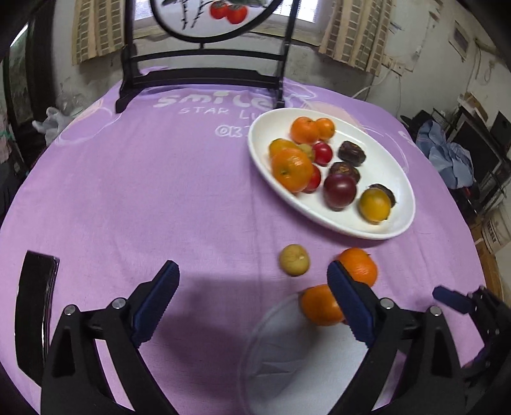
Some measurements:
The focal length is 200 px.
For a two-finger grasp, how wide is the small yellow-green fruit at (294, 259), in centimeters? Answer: 2.5 centimeters
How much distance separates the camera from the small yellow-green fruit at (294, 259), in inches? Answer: 6.0 inches
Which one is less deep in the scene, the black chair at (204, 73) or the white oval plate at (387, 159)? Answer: the white oval plate
